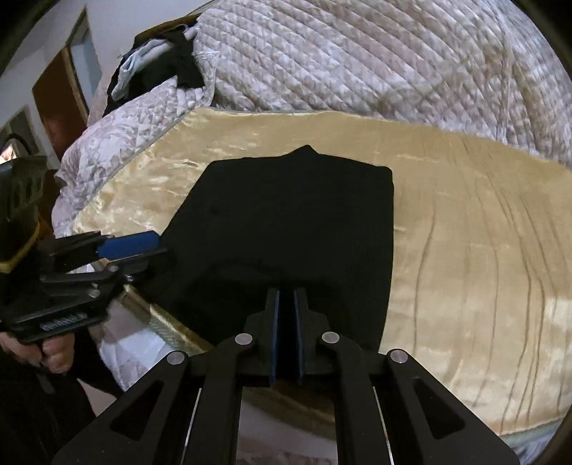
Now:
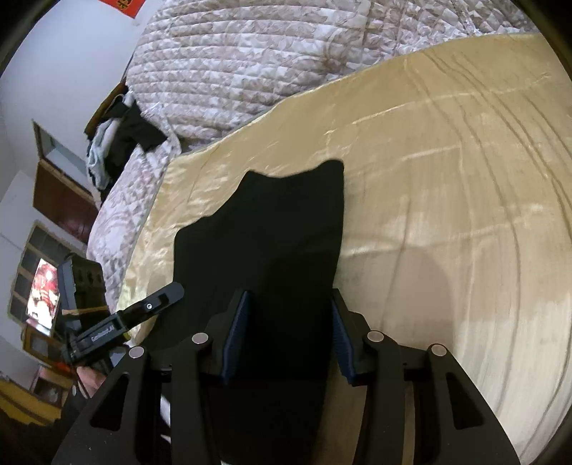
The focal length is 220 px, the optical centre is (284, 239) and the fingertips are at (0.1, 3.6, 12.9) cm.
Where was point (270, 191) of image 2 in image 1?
[329, 168]
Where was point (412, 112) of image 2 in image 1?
[442, 167]
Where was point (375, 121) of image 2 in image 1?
[414, 161]
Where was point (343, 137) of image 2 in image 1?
[387, 160]
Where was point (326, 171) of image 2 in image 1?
[381, 173]
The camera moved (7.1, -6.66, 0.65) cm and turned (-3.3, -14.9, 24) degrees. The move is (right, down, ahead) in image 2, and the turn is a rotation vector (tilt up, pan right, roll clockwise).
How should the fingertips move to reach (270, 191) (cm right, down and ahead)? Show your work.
Same point in image 1: (329, 168)
Lens distortion: small
Corrected for the turn = (329, 168) rotated by (3.3, 14.9, -24) degrees = (353, 122)
Shift in x = 353 - 270 = 83 px
Pixels from centre = 353 - 284 = 69 px
Depth = (focal length * move right - pixels from centre * move ahead) / shift = (220 * 7.1 - 69 * 0.65) / 83 = (1562 - 44.85) / 83 = 1517.15 / 83 = 18.3 cm
Right of the camera = (x - centre x) * depth / focal length = (270 - 284) * 18.3 / 220 = -1.2 cm
Down from the camera = (y - centre y) * depth / focal length = (191 - 239) * 18.3 / 220 = -4.0 cm
Offset = (right, down, depth) - fingertips = (-1.2, -4.0, 18.3) - (0.1, 3.6, 12.9) = (-1.3, -7.6, 5.4) cm
Would the fingertips close on that exact spot? no
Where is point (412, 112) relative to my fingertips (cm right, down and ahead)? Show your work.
Same point in image 1: (442, 167)
Lens distortion: too large to triangulate
Depth ~ 14.0 cm
Right of the camera ~ 10.8 cm
Down from the camera ~ -10.8 cm
Offset = (right, down, depth) - fingertips = (10.8, -10.8, 14.0) - (0.1, 3.6, 12.9) = (10.7, -14.4, 1.1) cm
Would the fingertips close on that exact spot? no
